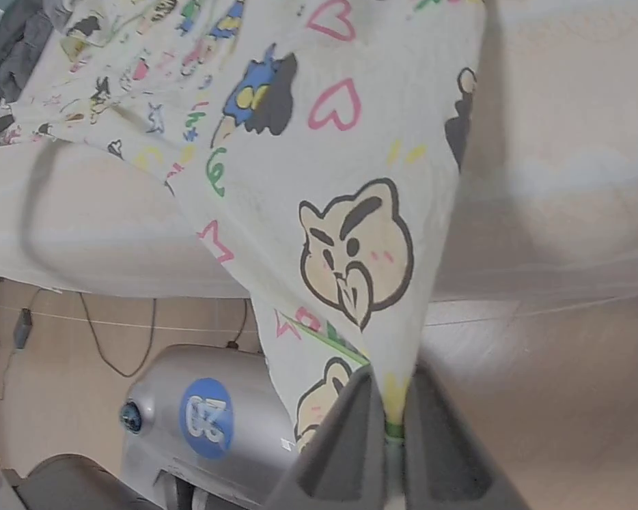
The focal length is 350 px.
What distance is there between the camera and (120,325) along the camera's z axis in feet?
3.307

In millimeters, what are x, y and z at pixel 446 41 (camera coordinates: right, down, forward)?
(40, -69, 96)

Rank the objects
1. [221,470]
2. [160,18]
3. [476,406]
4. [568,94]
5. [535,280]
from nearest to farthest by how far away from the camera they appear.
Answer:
[568,94] < [535,280] < [160,18] < [221,470] < [476,406]

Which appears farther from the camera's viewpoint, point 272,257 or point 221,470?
point 221,470

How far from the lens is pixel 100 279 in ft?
1.270

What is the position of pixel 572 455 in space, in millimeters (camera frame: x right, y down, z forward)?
(343, 309, 408)

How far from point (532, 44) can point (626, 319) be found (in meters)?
0.476

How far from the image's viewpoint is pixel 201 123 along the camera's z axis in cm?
16.6

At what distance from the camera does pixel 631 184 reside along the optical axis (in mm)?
100

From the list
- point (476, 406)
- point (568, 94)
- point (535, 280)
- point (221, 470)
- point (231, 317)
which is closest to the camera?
point (568, 94)

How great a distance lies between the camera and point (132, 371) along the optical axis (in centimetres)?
95.5

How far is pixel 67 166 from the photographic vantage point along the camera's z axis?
1.058ft

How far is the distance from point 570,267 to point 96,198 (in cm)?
34.5

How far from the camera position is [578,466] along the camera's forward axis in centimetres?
40.1

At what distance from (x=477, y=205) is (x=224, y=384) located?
387mm

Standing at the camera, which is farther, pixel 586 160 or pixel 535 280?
pixel 535 280

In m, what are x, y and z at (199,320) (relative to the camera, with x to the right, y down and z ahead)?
(-0.275, 0.154, 0.822)

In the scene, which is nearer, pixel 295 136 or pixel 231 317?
pixel 295 136

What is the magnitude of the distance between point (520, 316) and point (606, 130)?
1.448ft

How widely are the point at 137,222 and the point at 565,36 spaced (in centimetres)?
28.3

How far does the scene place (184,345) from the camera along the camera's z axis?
0.515 metres

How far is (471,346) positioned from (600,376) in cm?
19.4

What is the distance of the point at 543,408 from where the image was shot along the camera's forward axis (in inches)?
17.32
